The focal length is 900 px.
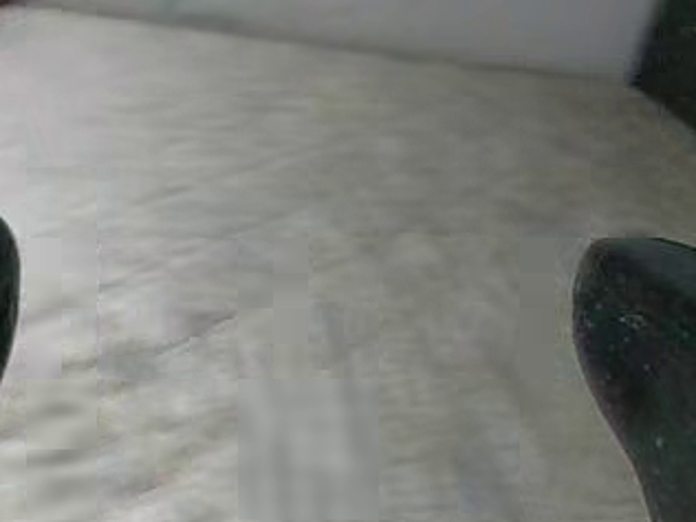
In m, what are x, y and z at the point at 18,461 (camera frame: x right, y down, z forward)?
(-0.219, 0.134, 0.586)

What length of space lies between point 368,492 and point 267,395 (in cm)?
11.2

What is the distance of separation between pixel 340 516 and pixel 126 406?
174 mm

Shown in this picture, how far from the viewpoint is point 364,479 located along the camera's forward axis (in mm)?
653

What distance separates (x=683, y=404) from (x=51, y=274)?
0.743 m

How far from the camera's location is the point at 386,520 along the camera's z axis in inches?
24.54

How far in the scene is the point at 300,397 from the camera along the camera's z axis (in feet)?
2.332

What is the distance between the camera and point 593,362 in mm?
105

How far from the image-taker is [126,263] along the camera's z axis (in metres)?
0.810

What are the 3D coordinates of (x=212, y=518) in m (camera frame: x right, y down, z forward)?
(-0.089, 0.167, 0.587)

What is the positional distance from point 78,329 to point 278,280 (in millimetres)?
202

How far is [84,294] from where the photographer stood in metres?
0.757

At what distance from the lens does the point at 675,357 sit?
88 millimetres

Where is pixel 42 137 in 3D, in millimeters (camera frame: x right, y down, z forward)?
(-346, -139, 981)

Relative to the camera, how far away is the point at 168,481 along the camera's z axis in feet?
1.986

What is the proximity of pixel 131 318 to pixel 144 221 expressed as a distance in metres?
0.162

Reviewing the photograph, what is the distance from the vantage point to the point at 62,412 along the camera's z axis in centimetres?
63.3
